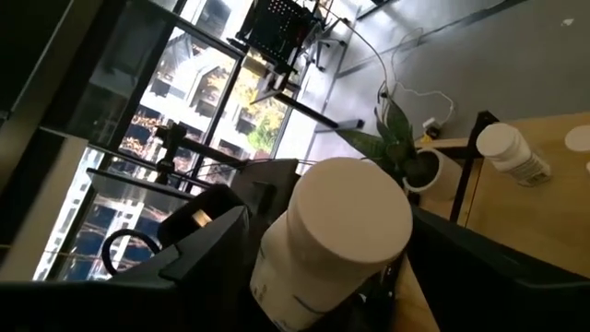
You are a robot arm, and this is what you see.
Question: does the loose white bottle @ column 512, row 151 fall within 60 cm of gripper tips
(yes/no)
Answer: yes

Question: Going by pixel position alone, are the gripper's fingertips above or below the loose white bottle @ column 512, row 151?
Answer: below

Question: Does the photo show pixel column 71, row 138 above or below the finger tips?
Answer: above

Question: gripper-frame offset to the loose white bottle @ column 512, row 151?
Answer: right 21.1 cm, down 3.9 cm, forward 20.1 cm

